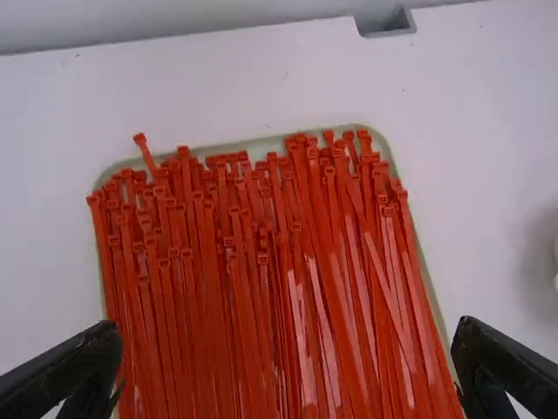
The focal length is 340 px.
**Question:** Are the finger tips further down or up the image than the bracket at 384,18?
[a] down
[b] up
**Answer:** a

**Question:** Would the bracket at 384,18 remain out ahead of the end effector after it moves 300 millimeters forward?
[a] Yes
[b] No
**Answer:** a

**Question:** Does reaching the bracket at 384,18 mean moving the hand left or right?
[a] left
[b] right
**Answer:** b

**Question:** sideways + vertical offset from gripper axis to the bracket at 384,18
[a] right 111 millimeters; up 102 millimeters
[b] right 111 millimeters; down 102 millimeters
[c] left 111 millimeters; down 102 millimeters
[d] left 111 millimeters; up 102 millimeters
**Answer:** a

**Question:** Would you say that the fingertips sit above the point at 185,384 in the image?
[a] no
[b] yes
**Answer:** b

